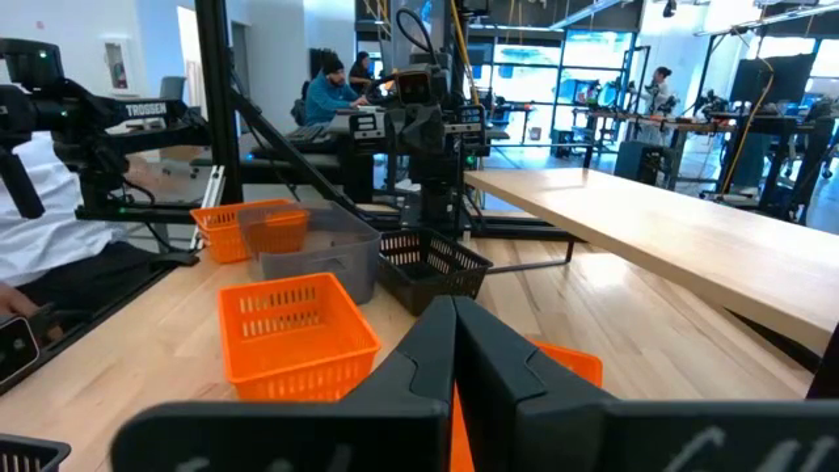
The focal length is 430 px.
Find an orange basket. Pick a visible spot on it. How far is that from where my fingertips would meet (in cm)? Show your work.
Where the fingertips would meet: at (460, 313), depth ≈ 10.9 cm
Orange basket: at (278, 235), depth ≈ 60.0 cm
Forward = object depth − fingertip depth = 60.0 − 10.9 = 49.1 cm
Right of the fingertips ≈ -20.8 cm
Down from the fingertips ≈ -2.6 cm
Total distance = √(forward² + right² + down²) = √(49.1² + (-20.8)² + (-2.6)²) = 53.4 cm
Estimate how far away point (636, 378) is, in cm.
39.4
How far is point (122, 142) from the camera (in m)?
0.725
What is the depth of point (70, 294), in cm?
50.3
